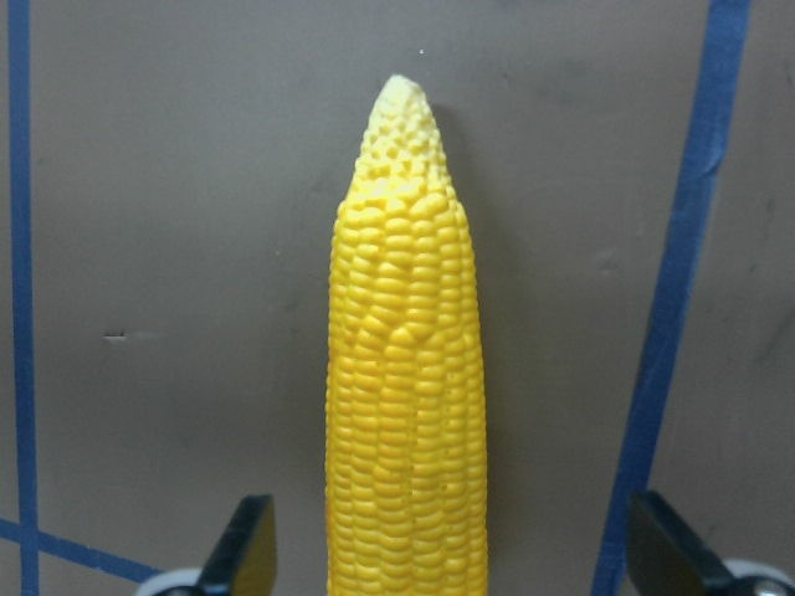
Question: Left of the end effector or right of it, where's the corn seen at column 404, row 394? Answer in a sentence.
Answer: To line up with the corn seen at column 404, row 394, the gripper must shift left.

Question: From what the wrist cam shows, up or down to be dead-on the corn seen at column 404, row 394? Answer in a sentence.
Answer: To line up on the corn seen at column 404, row 394, the camera view shows the gripper should go up.

